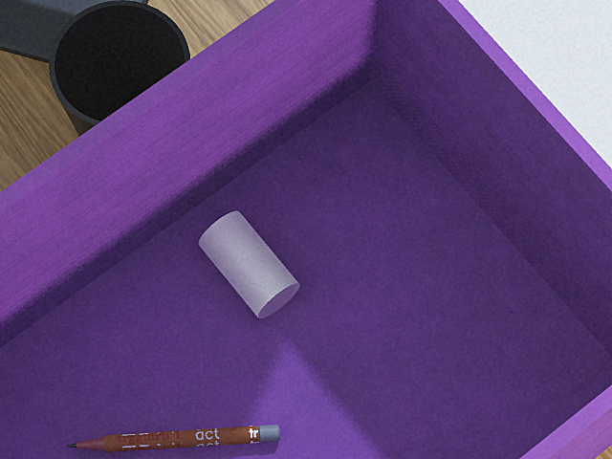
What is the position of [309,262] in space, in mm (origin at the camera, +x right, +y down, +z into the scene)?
(2, 19, 1048)

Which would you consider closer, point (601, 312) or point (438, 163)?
point (601, 312)

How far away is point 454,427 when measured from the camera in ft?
3.331

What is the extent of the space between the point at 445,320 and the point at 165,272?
16.0cm

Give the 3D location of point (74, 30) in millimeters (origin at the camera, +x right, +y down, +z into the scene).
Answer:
(-124, -107, 986)

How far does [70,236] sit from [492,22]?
1260 millimetres

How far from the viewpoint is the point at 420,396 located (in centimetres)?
102.1

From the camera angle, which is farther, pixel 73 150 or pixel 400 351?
pixel 400 351

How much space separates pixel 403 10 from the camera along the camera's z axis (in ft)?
3.179

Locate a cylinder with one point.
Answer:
(249, 264)

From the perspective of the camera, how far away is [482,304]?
104.0 centimetres

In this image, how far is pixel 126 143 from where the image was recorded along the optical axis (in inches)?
36.06

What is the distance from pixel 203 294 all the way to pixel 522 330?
18.1cm

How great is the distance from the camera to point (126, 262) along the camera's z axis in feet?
3.432

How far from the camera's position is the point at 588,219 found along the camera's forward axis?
3.059 ft

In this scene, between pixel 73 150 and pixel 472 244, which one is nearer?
pixel 73 150

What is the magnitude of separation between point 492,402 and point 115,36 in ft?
0.950

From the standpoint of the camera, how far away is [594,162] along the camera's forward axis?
2.922ft
